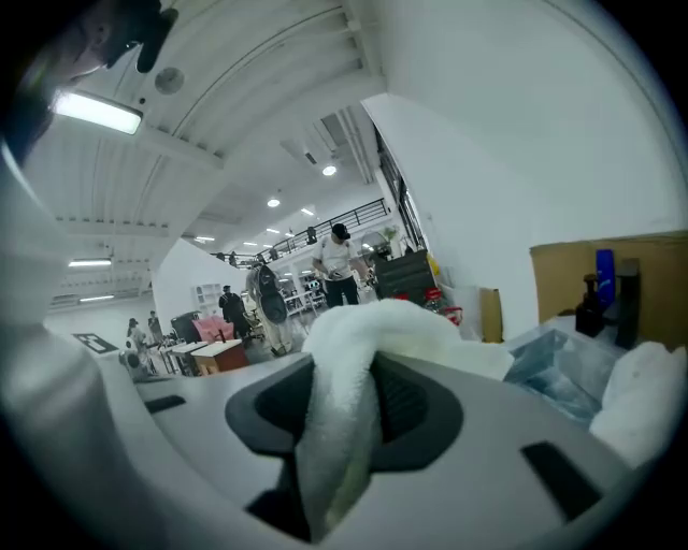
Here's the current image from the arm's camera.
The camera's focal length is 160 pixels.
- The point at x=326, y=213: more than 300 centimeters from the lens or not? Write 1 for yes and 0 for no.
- 1
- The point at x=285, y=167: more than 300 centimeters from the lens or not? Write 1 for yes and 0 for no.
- 1
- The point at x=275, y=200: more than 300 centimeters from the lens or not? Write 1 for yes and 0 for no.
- 1
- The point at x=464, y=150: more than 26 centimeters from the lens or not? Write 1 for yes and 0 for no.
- 1
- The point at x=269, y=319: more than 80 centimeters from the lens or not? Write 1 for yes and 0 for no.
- 1
